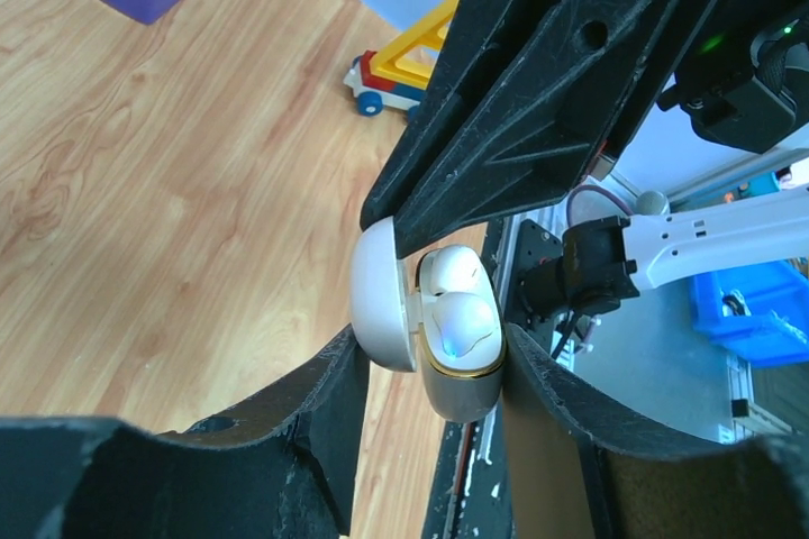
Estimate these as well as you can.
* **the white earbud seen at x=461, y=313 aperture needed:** 1.5 cm
